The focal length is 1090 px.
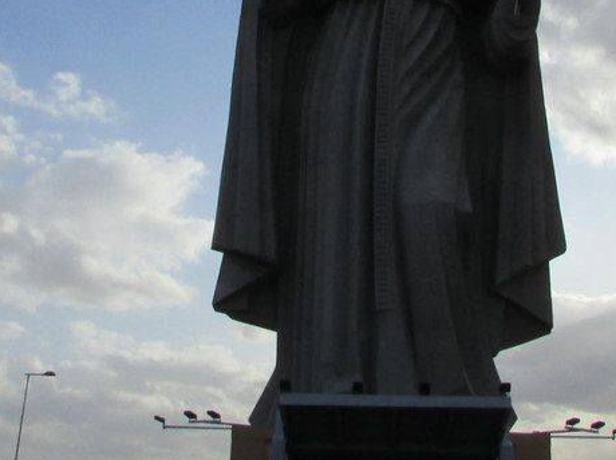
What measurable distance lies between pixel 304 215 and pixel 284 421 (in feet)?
10.3

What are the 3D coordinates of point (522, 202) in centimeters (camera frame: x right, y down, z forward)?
(303, -39, 1525)

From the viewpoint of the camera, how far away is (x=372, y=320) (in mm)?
14250

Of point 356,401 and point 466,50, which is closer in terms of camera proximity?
point 356,401

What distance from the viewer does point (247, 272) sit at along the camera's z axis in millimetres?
15069

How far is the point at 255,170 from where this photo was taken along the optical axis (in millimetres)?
14931

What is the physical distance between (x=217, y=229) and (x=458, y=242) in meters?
3.29

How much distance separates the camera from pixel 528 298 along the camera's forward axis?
15269 mm

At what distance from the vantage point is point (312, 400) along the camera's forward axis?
12.9m

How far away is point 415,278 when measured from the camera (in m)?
14.2

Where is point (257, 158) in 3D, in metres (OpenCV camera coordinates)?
(-0.69, -0.99, 14.99)

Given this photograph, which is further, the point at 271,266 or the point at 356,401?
the point at 271,266

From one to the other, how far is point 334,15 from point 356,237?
3.46 meters

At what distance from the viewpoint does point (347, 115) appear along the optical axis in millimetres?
14892

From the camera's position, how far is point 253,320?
50.7ft

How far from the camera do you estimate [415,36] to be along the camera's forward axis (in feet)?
49.7

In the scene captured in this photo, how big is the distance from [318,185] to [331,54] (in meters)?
1.99

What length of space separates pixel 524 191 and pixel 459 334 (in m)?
2.32

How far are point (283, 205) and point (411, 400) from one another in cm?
394

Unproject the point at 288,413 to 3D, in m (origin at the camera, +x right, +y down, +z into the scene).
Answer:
(-0.22, 2.14, 13.09)
